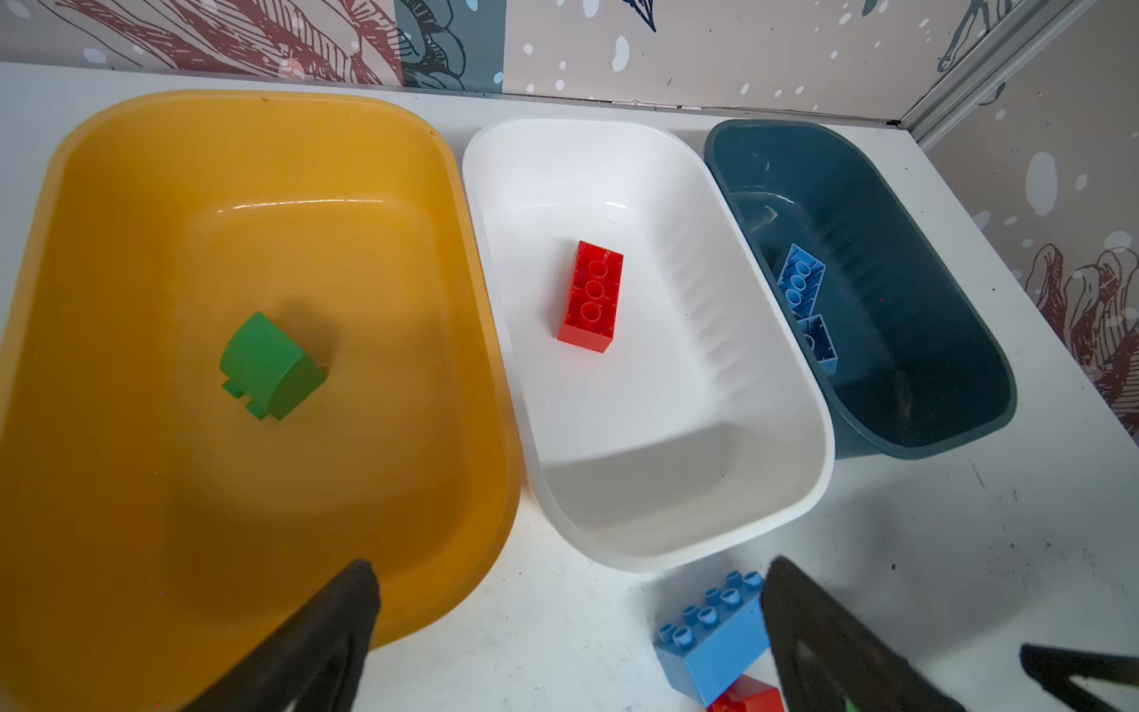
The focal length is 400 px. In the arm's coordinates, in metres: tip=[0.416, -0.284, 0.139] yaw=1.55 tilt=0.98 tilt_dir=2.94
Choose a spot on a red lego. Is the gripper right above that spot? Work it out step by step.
Red lego: pixel (595, 283)
Where the gripper would land: (501, 578)
Offset right in the picture ≈ 0.047 m
Offset up in the picture ≈ 0.157 m
Picture right, in the arm's axes = (cos(yaw), sin(yaw)) = (cos(1.55), sin(1.55)) = (0.021, 1.000)
Picture up, in the arm's axes = (-sin(yaw), cos(yaw)) = (-1.000, 0.021)
Move = offset right × picture right + offset up × picture up = 0.047 × (0.021, 1.000) + 0.157 × (-1.000, 0.021) = (-0.156, 0.050) m
Target = tip + move = (0.416, -0.284) + (-0.156, 0.050) = (0.260, -0.234) m
Length of the move = √((-0.156)² + 0.050²) = 0.164 m
Lined up (within 0.02 m)? 0.164 ≥ 0.02, so no
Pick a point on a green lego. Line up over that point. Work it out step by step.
Green lego: pixel (270, 369)
Where the gripper would land: (501, 578)
Offset right in the picture ≈ -0.115 m
Offset up in the picture ≈ 0.081 m
Picture right, in the arm's axes = (cos(yaw), sin(yaw)) = (cos(1.55), sin(1.55)) = (0.021, 1.000)
Picture up, in the arm's axes = (-sin(yaw), cos(yaw)) = (-1.000, 0.021)
Move = offset right × picture right + offset up × picture up = -0.115 × (0.021, 1.000) + 0.081 × (-1.000, 0.021) = (-0.083, -0.113) m
Target = tip + move = (0.416, -0.284) + (-0.083, -0.113) = (0.333, -0.397) m
Length of the move = √((-0.083)² + (-0.113)²) = 0.140 m
Lined up before the move (within 0.02 m)? 0.140 ≥ 0.02, so no
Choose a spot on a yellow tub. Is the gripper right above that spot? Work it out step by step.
Yellow tub: pixel (184, 515)
Where the gripper would land: (501, 578)
Offset right in the picture ≈ -0.143 m
Offset up in the picture ≈ 0.025 m
Picture right, in the arm's axes = (cos(yaw), sin(yaw)) = (cos(1.55), sin(1.55)) = (0.021, 1.000)
Picture up, in the arm's axes = (-sin(yaw), cos(yaw)) = (-1.000, 0.021)
Move = offset right × picture right + offset up × picture up = -0.143 × (0.021, 1.000) + 0.025 × (-1.000, 0.021) = (-0.028, -0.142) m
Target = tip + move = (0.416, -0.284) + (-0.028, -0.142) = (0.388, -0.426) m
Length of the move = √((-0.028)² + (-0.142)²) = 0.145 m
Lined up (within 0.02 m)? 0.145 ≥ 0.02, so no
